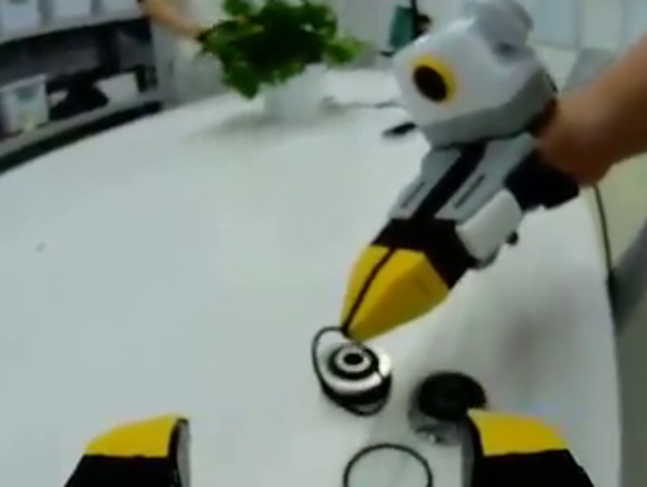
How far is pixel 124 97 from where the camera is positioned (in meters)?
2.34

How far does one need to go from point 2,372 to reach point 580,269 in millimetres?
498

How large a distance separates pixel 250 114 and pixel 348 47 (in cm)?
33.8

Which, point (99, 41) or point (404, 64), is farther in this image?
point (99, 41)

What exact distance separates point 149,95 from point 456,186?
261.2cm

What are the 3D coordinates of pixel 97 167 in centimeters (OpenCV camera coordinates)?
(-45.4, -15.0, 72.7)

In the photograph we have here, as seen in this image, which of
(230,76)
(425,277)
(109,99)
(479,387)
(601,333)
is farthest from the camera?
(109,99)

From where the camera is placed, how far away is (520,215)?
17.9 cm

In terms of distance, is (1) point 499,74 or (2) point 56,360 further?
(2) point 56,360

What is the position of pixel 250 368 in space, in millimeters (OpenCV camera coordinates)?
(-47, 81, 254)

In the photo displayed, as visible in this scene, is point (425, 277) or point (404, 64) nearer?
point (425, 277)

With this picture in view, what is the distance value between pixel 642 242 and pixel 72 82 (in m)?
2.72

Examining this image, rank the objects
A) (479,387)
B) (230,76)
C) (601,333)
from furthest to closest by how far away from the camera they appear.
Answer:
(230,76), (601,333), (479,387)

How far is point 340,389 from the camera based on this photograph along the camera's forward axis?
217 millimetres

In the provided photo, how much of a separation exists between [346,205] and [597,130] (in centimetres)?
30.2

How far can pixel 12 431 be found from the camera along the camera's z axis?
0.630 ft

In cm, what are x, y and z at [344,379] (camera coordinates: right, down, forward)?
(1.2, 7.6, 22.1)

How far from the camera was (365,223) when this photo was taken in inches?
16.77

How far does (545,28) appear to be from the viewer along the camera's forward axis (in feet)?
13.15

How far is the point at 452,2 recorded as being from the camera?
4.47 meters

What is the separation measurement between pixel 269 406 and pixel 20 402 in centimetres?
18.2

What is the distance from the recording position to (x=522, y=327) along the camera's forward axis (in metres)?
0.27

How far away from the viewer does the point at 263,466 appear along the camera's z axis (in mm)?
190
